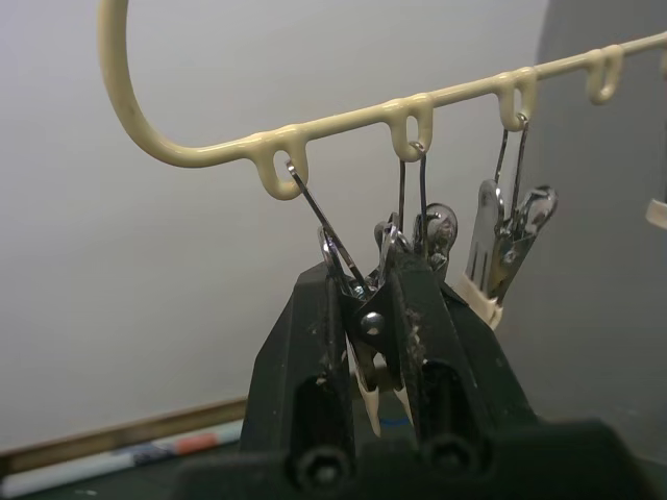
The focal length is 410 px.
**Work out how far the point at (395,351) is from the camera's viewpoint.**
The depth is 9.0 centimeters.

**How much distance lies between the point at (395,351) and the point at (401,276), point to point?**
Approximately 1.8 centimeters.

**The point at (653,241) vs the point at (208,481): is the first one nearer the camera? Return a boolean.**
False

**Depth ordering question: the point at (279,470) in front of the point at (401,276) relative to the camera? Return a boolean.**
True

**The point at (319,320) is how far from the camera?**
Maybe 7.7 centimeters.

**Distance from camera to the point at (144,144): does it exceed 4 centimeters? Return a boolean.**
True

